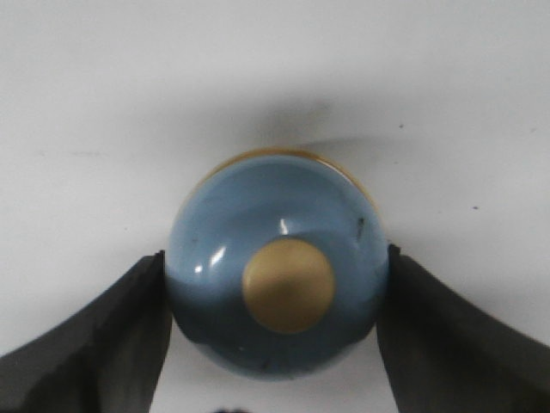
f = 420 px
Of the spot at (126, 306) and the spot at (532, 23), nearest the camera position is the spot at (126, 306).
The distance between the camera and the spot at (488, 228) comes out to 15.1 centimetres.
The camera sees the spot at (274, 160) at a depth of 10.2 centimetres.
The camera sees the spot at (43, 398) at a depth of 6.2 centimetres.
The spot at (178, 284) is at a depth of 9.8 centimetres.
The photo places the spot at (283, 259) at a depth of 9.0 centimetres.
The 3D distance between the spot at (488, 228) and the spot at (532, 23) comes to 7.3 centimetres.
